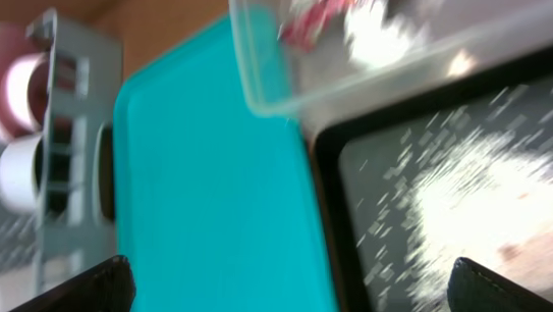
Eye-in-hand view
What's the camera depth reading for the spot at pixel (191, 10)?
Answer: 503 mm
Give me the range from the camera to the spot at pixel (432, 133).
Answer: 283 mm
What's the range from the camera to the spot at pixel (102, 249)?
Answer: 469 mm
what is distance of the spot at pixel (394, 71) to the camera
Answer: 218 mm
From the camera's viewpoint, is the spot at pixel (345, 214) closer in than the spot at pixel (222, 292)? (Y/N)
Answer: Y
please estimate depth for the spot at pixel (396, 132)
Answer: 300 mm
How far apart, point to point, are the spot at pixel (432, 133) and the spot at pixel (222, 292)?
Answer: 276 mm
